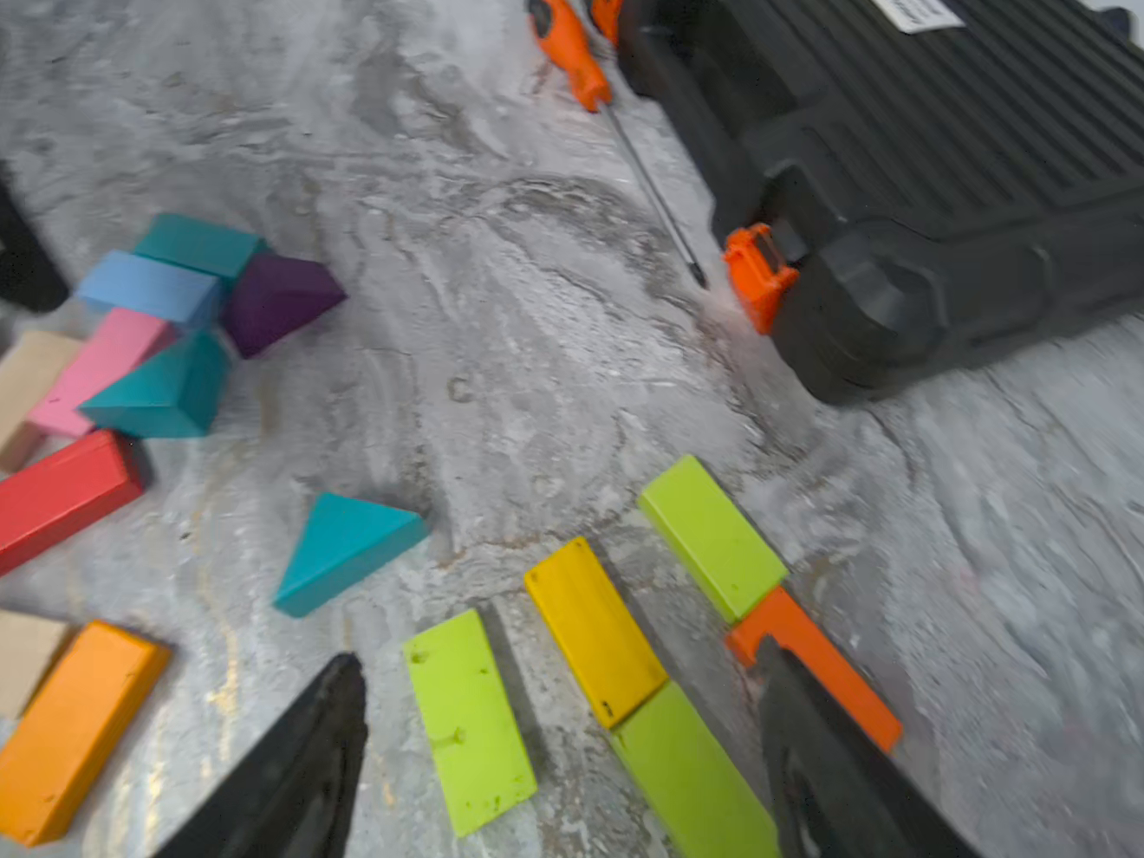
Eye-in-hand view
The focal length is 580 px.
Looking at the picture, what's the actual width of the yellow block at (595, 631)? Use centimeters. Leave out the unit.

3

is the green block at (485, 771) thinner than 1.8 centimeters across
Return a boolean.

false

what depth is the yellow block at (595, 631) at
Use centimeters. Leave out the unit.

22

In the actual world, the green block at (485, 771) is how far from the yellow block at (595, 631)? Use centimeters. Leave out the unit.

6

